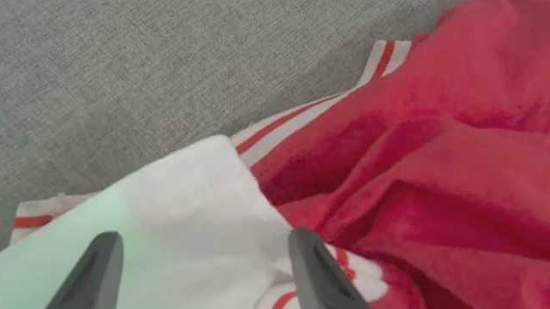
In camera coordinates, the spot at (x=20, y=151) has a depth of 5 in.
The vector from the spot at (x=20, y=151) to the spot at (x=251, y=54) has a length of 4 in.
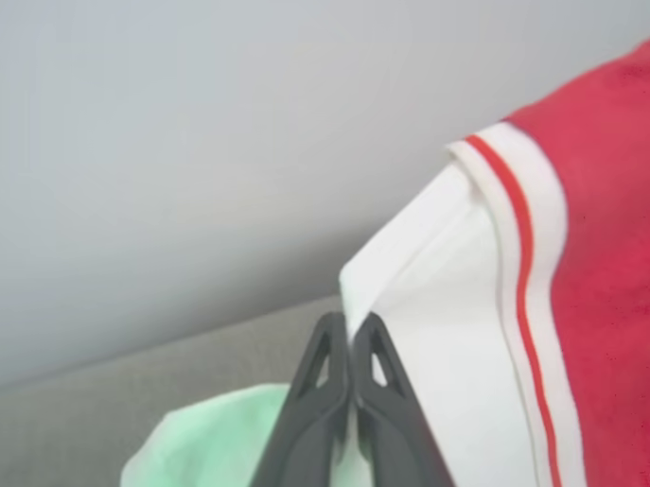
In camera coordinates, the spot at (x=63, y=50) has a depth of 10 in.
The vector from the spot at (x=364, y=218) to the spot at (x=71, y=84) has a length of 9 in.
